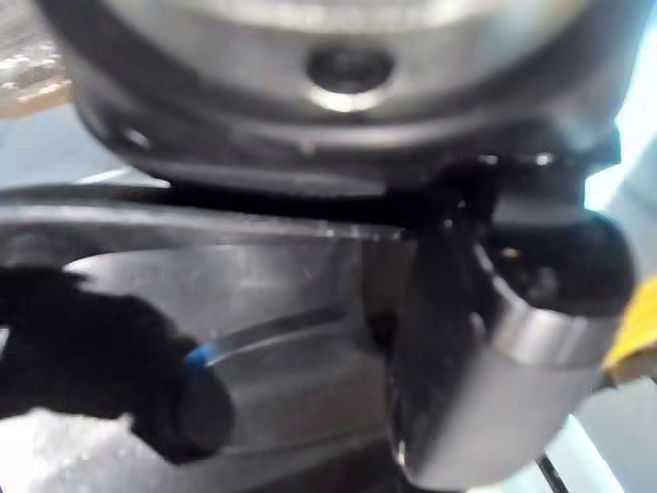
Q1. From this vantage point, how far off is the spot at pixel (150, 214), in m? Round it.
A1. 0.08 m

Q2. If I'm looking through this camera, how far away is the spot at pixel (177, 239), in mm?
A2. 109 mm

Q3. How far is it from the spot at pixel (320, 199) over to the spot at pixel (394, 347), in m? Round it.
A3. 0.04 m

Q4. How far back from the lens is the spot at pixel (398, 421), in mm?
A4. 65 mm

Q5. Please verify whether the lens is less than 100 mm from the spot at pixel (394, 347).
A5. Yes

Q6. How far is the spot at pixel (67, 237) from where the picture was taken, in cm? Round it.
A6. 12 cm

